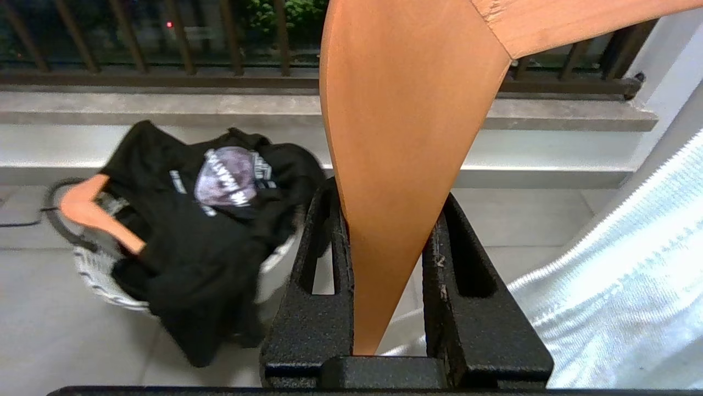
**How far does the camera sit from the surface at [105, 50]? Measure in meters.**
0.913 m.

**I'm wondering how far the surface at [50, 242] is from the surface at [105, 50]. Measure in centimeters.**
Roughly 52.5 cm.

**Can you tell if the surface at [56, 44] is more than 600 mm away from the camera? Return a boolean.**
True

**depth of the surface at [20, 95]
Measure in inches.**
That's 36.6 in.

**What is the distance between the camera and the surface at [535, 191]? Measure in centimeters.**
The depth is 111.3 cm.

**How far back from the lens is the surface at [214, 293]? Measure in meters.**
That's 0.495 m.

